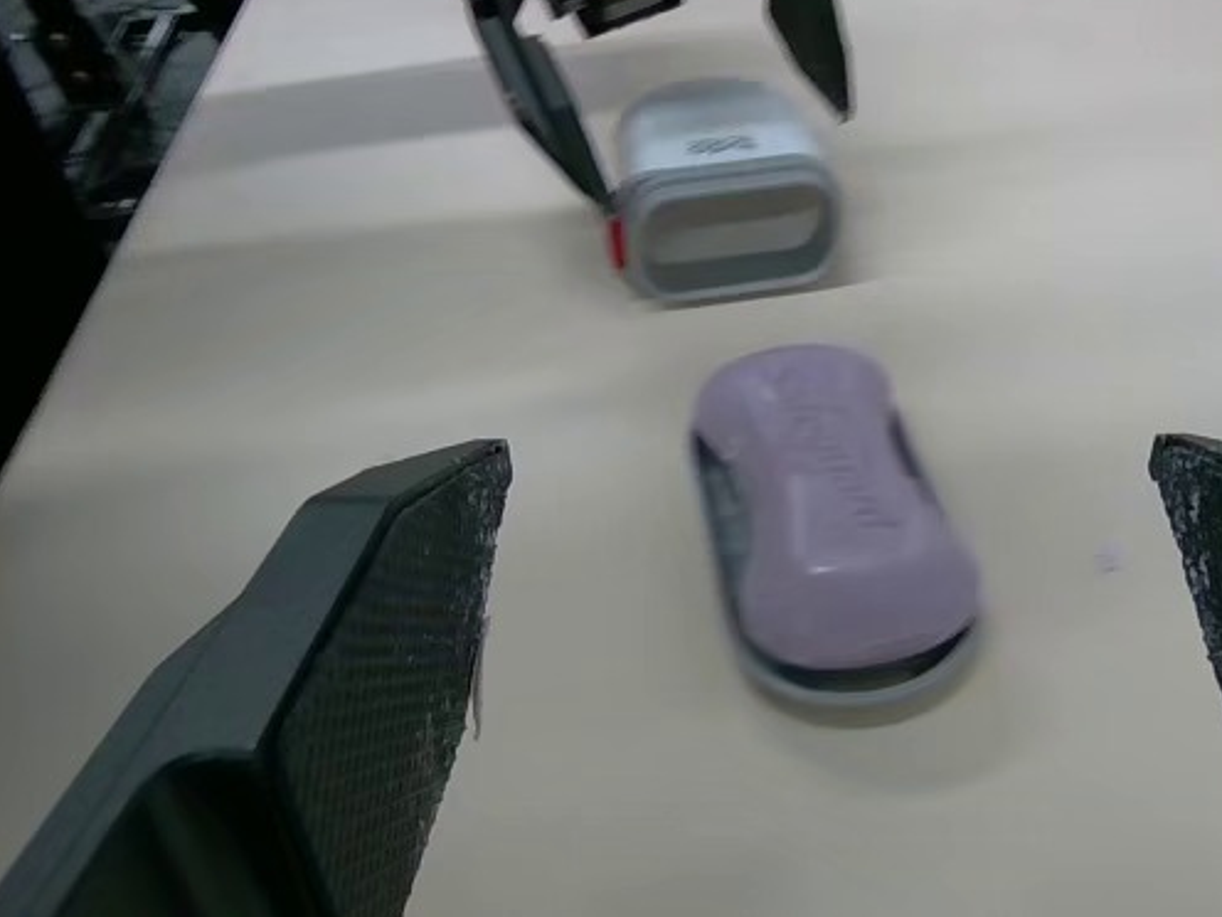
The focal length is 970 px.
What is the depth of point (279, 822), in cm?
5.8
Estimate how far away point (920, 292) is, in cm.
29.8
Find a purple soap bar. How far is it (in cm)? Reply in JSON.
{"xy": [851, 575], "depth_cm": 18.7}
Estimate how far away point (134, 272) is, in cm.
33.4
